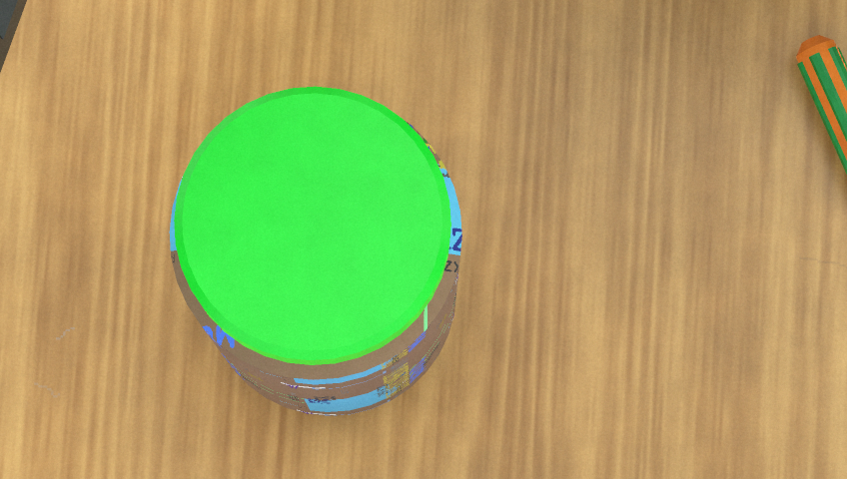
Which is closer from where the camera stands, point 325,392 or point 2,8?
point 2,8

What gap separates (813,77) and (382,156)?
174 millimetres

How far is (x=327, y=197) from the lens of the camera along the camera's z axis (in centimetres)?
59.9

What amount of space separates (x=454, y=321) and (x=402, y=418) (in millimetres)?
30

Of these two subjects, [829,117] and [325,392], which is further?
[829,117]

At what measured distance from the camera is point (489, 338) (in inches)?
28.58

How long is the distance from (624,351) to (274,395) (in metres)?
0.101

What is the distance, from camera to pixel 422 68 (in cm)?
73.7

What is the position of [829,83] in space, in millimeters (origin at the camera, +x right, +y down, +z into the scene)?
(111, -43, 724)

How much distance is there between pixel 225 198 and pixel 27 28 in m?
0.162

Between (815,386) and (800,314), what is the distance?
20 mm

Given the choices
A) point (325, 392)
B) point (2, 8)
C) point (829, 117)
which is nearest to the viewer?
point (2, 8)

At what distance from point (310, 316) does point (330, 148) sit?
0.039 m

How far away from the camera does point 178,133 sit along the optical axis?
734 millimetres

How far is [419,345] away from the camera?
0.634 m

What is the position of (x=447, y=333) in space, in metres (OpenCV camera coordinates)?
(0.007, 0.025, 0.712)

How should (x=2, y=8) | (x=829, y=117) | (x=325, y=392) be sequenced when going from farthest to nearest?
(x=829, y=117)
(x=325, y=392)
(x=2, y=8)

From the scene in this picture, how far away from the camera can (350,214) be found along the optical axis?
0.598 m

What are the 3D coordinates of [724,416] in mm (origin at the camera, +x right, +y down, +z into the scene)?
(82, 48, 723)

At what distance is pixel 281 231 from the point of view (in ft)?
1.960

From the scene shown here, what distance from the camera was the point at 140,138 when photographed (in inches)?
28.90

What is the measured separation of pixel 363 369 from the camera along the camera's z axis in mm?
613

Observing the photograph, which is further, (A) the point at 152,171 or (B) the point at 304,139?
(A) the point at 152,171
